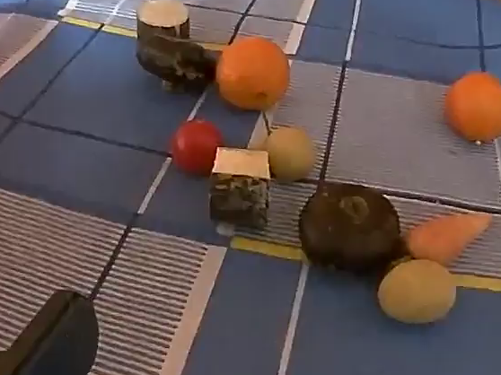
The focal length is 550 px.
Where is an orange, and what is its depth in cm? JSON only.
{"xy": [251, 76], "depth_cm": 28.9}
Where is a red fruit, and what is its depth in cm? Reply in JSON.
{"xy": [197, 141], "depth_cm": 25.6}
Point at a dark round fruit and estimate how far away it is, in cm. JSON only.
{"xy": [346, 222], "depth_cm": 22.0}
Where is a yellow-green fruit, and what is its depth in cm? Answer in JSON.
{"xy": [416, 291], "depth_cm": 19.8}
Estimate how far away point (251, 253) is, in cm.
22.9
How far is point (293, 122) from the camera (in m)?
0.304
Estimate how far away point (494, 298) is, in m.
0.220
